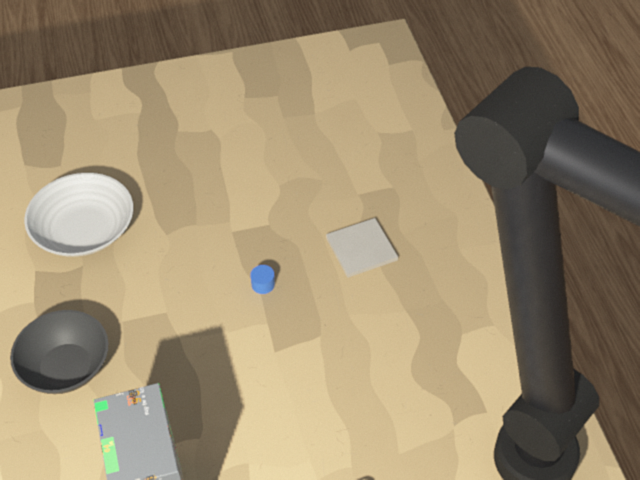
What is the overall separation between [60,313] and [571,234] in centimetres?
129.3

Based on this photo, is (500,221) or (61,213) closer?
(500,221)

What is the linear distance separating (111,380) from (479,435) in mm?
432

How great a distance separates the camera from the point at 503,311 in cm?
123.4

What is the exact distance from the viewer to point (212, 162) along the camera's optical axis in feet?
4.58

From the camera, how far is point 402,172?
1.38 meters

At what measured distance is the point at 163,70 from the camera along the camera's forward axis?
1514 mm

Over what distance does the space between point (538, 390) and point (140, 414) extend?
38.6 cm

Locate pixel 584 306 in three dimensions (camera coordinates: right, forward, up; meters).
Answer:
(0.540, 2.045, -0.136)

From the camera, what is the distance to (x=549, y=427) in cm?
97.8

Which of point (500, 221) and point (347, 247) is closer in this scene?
point (500, 221)

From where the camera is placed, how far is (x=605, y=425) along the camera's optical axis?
1.88 meters

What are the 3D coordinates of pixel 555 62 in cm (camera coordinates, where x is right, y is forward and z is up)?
(58.9, 250.5, 44.4)

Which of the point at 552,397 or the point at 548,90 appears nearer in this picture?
the point at 548,90

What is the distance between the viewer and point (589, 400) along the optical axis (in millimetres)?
1007

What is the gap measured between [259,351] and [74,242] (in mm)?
297

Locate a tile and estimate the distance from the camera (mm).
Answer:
(361, 247), 1290 mm

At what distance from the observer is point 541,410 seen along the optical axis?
986 millimetres
